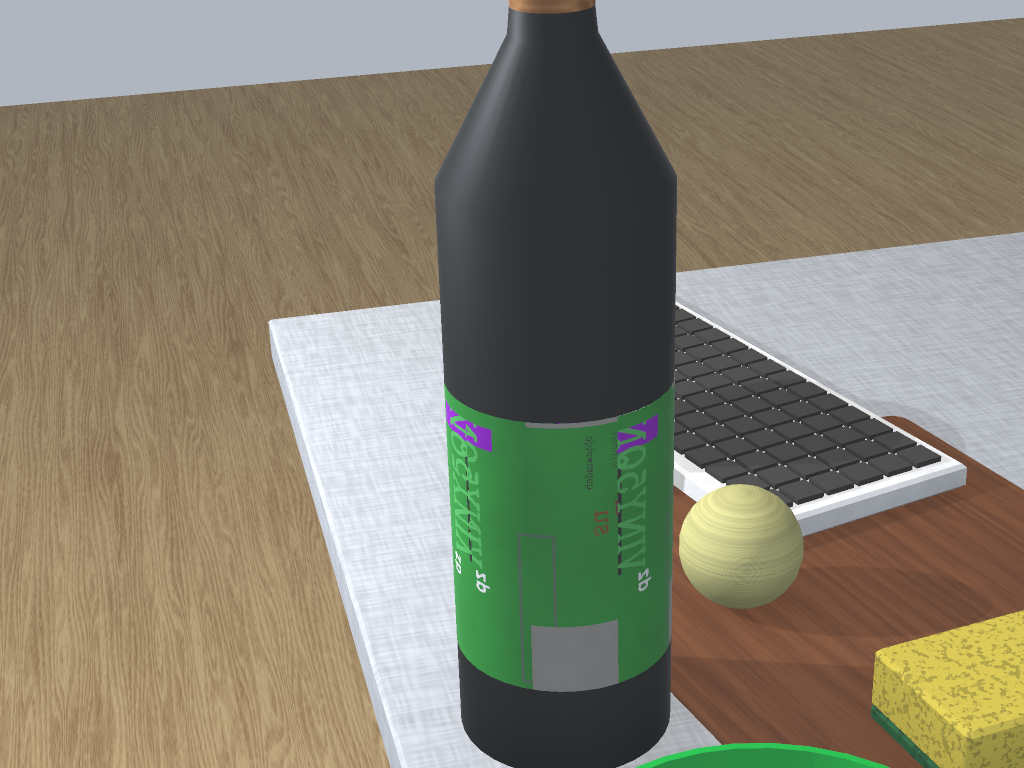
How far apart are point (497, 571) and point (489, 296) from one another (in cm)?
11.2

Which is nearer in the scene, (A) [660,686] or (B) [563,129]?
(B) [563,129]

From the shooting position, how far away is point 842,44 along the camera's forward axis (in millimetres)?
5275

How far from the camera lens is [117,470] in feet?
8.800

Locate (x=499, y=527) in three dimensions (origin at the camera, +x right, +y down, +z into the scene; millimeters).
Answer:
(-5, 54, 613)

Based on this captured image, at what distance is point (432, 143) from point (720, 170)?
79.4 centimetres

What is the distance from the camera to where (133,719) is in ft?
6.746

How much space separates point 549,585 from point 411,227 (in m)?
3.175

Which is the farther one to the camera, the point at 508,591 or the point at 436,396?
the point at 436,396

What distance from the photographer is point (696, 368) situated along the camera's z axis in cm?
96.6

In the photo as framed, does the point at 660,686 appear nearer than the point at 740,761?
No

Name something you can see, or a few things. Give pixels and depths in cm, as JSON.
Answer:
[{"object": "bottle", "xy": [559, 400], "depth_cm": 58.4}]

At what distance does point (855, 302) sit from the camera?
110.0cm

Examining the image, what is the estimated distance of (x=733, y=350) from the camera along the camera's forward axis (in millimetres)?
989

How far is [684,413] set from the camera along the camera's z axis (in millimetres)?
913

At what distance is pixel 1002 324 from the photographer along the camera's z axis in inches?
41.65

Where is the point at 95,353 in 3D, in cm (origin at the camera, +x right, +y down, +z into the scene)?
(-79.3, -5.8, 313.2)

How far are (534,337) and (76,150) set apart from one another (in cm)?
406.0
